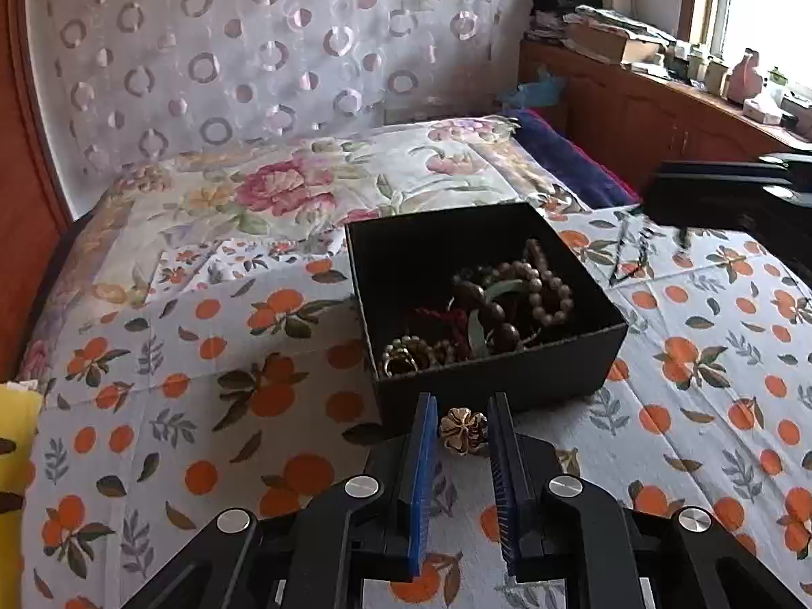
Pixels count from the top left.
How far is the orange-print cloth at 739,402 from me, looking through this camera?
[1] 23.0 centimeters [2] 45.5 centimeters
1
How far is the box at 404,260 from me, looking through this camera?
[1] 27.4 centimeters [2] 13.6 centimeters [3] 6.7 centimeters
1
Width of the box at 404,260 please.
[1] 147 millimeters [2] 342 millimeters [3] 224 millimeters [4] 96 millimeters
1
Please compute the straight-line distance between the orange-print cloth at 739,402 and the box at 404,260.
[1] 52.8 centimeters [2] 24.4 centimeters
2
